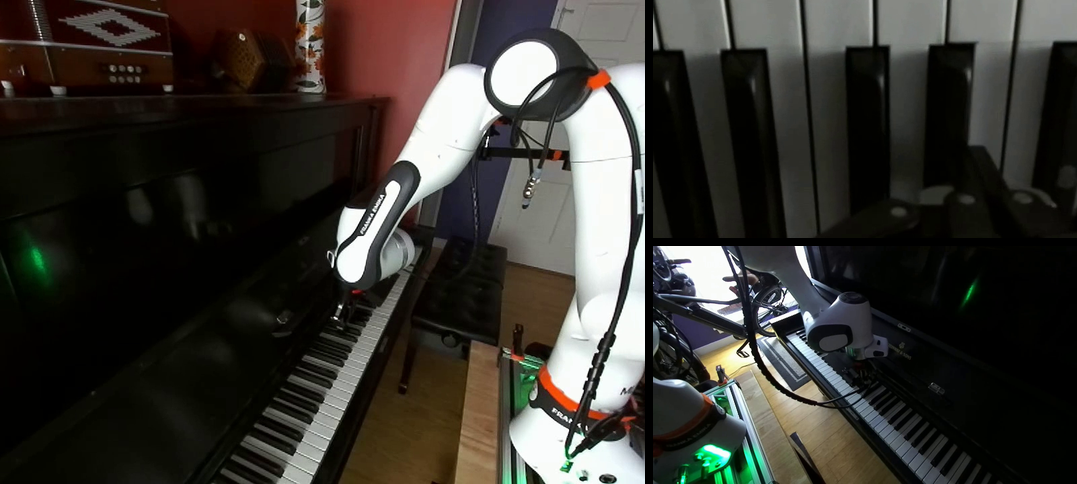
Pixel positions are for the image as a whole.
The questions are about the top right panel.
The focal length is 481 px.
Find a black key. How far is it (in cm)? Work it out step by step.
Position in the image: (951, 98)
Endpoints: (946, 183), (951, 44)
Span in pixels = √((951 − 946)² + (183 − 44)²) = 139 px
Real span ≈ 4.9 cm
Distance from the camera = focal length × real span ÷ span in pixels = 481 × 4.9 ÷ 139 = 17.0 cm
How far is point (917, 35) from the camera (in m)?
0.160
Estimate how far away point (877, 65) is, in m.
0.159
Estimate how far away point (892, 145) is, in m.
0.176
